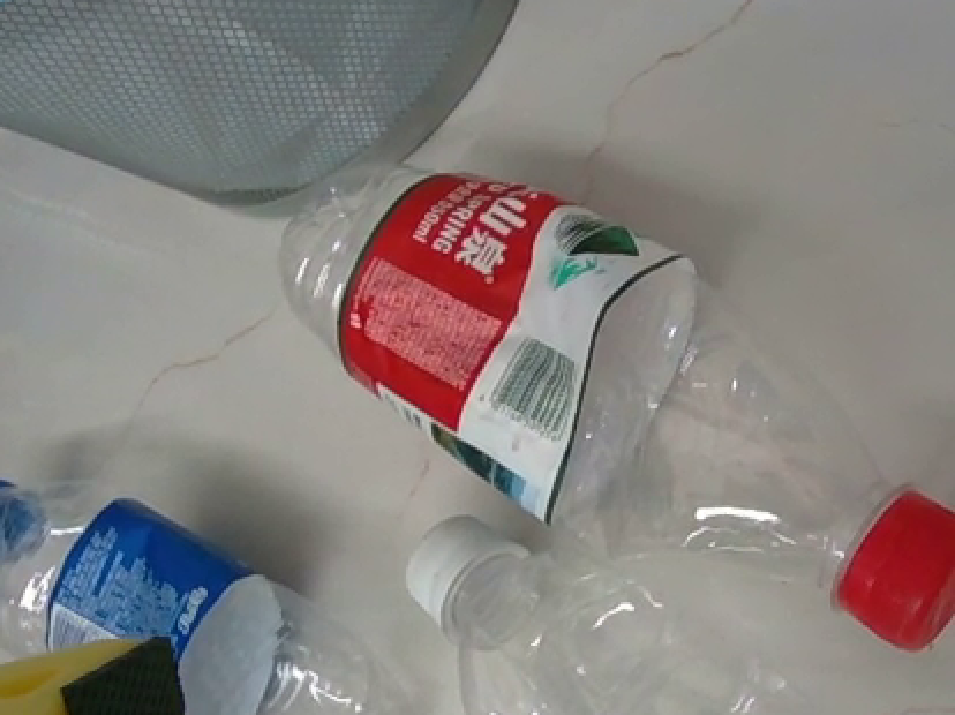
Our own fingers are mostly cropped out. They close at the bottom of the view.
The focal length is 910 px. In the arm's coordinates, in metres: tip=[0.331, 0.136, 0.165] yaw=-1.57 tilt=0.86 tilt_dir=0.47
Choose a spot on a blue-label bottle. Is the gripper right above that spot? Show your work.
Blue-label bottle: at (107, 586)
Going straight down, the gripper lands at: (902, 654)
Offset right in the picture ~ -0.256 m
Offset up in the picture ~ 0.016 m
Picture right, in the arm's axes = (cos(yaw), sin(yaw)) = (cos(-1.57), sin(-1.57)) = (0.001, -1.000)
Picture up, in the arm's axes = (-sin(yaw), cos(yaw)) = (1.000, 0.001)
Move = offset right * picture right + offset up * picture up = -0.256 * (0.001, -1.000) + 0.016 * (1.000, 0.001) = (0.016, 0.256) m
Target = tip + move = (0.331, 0.136) + (0.016, 0.256) = (0.347, 0.392) m
Length of the move = sqrt(0.016**2 + 0.256**2) = 0.256 m
Lined up (within 0.02 m)? 0.256 >= 0.02, so no
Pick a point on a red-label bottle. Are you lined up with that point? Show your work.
Red-label bottle: at (487, 333)
Going straight down, the gripper lands at: (902, 654)
Offset right in the picture ~ -0.101 m
Offset up in the picture ~ 0.086 m
Picture right, in the arm's axes = (cos(yaw), sin(yaw)) = (cos(-1.57), sin(-1.57)) = (0.001, -1.000)
Picture up, in the arm's axes = (-sin(yaw), cos(yaw)) = (1.000, 0.001)
Move = offset right * picture right + offset up * picture up = -0.101 * (0.001, -1.000) + 0.086 * (1.000, 0.001) = (0.086, 0.101) m
Target = tip + move = (0.331, 0.136) + (0.086, 0.101) = (0.417, 0.237) m
Length of the move = sqrt(0.086**2 + 0.101**2) = 0.133 m
Lined up (within 0.02 m)? 0.133 >= 0.02, so no
